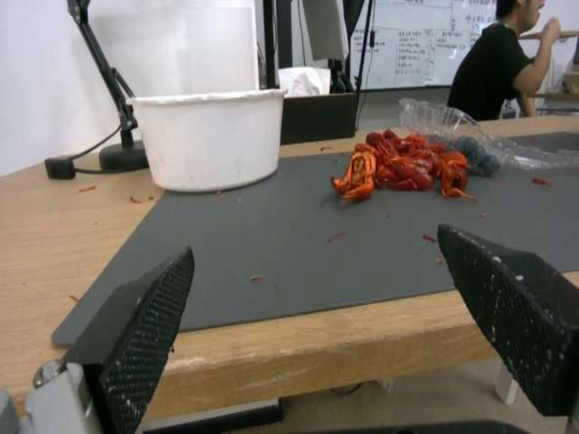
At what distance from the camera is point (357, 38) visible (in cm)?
239.1

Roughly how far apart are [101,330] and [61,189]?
1.572ft

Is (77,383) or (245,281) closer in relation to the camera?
(77,383)

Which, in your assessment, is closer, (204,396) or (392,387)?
(204,396)

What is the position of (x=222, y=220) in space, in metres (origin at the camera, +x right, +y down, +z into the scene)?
(-0.066, 0.000, 0.294)

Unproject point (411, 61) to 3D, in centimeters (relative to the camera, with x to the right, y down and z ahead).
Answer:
(106.3, -103.1, 251.5)

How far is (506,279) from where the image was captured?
0.261 feet

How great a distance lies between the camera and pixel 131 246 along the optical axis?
0.863 ft

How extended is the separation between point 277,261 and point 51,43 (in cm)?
74.1

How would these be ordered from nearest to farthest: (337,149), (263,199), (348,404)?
(263,199) → (337,149) → (348,404)

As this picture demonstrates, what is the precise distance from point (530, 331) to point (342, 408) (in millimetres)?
1120

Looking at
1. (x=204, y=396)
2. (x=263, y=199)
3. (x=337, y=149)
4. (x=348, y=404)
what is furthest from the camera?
(x=348, y=404)

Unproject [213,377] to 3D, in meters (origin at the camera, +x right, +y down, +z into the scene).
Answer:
(-0.036, 0.058, 0.143)

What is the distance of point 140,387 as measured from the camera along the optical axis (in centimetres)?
7.9

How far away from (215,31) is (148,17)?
0.157 metres

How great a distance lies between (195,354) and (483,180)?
14.45 inches

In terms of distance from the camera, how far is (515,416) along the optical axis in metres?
1.010

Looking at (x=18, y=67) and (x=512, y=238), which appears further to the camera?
(x=18, y=67)

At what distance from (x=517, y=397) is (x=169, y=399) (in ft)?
4.403

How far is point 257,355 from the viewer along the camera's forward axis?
145 millimetres

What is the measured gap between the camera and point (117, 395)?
6.9 centimetres

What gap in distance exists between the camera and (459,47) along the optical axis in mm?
2548

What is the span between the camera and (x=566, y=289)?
7.3cm
